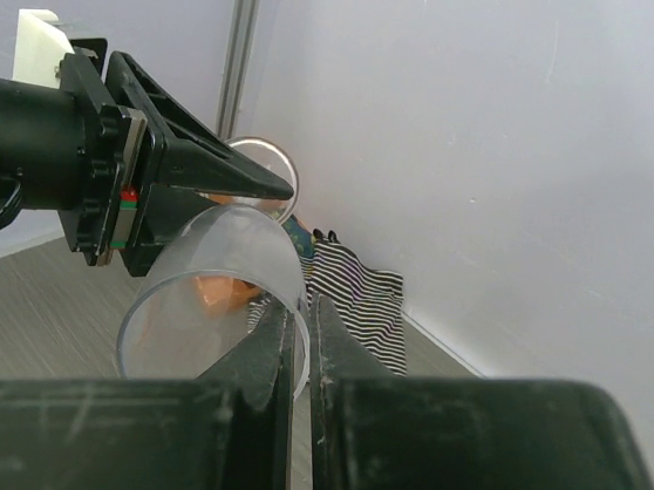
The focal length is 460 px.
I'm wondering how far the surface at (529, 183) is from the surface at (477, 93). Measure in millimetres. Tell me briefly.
That's roughly 137 millimeters.

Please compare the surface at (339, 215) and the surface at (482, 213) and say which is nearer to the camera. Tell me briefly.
That's the surface at (482, 213).

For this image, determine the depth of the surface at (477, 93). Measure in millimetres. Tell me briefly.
I'd estimate 614 millimeters.

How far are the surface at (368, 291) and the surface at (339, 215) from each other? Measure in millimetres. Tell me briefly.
Straight line: 152 millimeters.

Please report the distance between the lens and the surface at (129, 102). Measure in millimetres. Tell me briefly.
Approximately 208 millimeters.

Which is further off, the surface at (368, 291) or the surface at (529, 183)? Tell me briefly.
The surface at (368, 291), it's more distant.

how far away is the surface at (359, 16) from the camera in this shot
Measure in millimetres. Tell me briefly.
The depth is 680 millimeters.

